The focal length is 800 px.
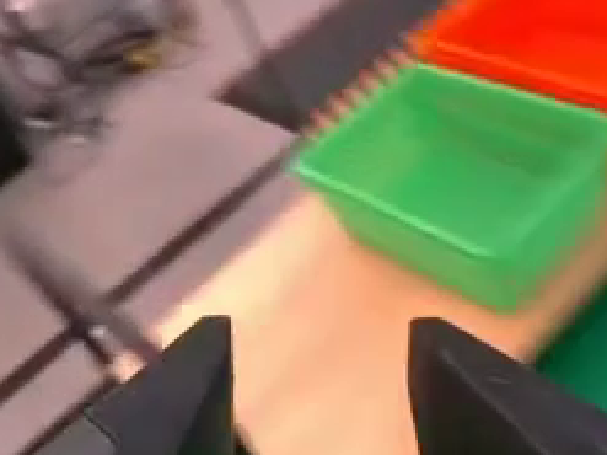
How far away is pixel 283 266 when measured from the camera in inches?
20.52

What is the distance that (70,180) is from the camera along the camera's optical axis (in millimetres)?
2510

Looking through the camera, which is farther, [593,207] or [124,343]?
[593,207]

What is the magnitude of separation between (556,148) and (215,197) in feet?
5.822

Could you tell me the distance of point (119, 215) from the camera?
2286 millimetres

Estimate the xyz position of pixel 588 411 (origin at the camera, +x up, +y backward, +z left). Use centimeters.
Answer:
(-1.8, -7.8, -2.7)

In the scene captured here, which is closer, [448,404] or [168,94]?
[448,404]

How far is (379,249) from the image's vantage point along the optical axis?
498 millimetres

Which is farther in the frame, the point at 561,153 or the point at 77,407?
the point at 77,407

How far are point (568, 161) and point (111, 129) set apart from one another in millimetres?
2362

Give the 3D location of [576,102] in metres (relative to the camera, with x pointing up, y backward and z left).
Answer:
(0.069, -0.450, -0.149)

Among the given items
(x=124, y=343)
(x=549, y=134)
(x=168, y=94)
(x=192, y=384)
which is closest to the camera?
(x=192, y=384)

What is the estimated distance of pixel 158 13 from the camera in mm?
3100

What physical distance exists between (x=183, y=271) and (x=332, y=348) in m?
1.585

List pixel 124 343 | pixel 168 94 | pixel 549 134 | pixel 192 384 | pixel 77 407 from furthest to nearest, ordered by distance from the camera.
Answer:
1. pixel 168 94
2. pixel 77 407
3. pixel 549 134
4. pixel 124 343
5. pixel 192 384

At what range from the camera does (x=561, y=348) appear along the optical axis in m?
0.468

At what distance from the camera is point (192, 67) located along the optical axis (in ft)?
9.114

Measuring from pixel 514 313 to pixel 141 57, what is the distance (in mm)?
2663

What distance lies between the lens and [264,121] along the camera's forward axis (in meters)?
2.382

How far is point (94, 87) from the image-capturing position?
2.913m

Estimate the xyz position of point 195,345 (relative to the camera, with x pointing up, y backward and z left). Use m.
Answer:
(-0.014, -0.096, 0.013)

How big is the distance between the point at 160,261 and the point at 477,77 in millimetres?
1652
